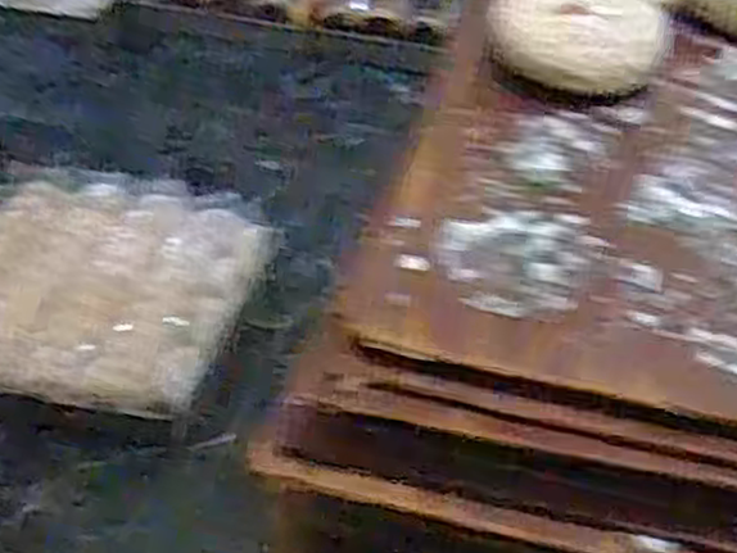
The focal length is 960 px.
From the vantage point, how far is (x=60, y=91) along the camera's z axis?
1.778 meters

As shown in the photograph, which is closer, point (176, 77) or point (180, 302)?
point (180, 302)

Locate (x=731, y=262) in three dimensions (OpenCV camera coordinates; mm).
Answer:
(155, -6, 401)

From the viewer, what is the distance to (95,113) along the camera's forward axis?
172.9 centimetres

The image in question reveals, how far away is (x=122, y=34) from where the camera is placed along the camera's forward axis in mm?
1964

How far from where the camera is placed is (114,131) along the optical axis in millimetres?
1678

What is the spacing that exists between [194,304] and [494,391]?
989 millimetres

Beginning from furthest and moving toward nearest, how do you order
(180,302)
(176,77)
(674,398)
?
(176,77)
(180,302)
(674,398)

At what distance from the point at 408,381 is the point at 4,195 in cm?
124.5

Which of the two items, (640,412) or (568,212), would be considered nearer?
(640,412)

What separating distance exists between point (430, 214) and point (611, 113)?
133 millimetres

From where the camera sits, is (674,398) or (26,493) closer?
(674,398)

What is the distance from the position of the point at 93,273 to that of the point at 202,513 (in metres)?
0.429

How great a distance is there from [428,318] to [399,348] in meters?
0.018

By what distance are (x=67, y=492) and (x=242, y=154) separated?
2.362 feet

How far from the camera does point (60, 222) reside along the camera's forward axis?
147.6cm

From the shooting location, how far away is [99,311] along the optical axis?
1324mm

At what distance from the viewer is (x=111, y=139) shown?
1651 mm

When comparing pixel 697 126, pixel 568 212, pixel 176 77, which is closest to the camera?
pixel 568 212

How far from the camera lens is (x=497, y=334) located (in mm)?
374

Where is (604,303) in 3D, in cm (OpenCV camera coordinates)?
(9.5, 1.1, 38.0)

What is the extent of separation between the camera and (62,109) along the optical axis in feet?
5.677

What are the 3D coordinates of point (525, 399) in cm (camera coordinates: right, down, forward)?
(6.0, 4.7, 36.4)
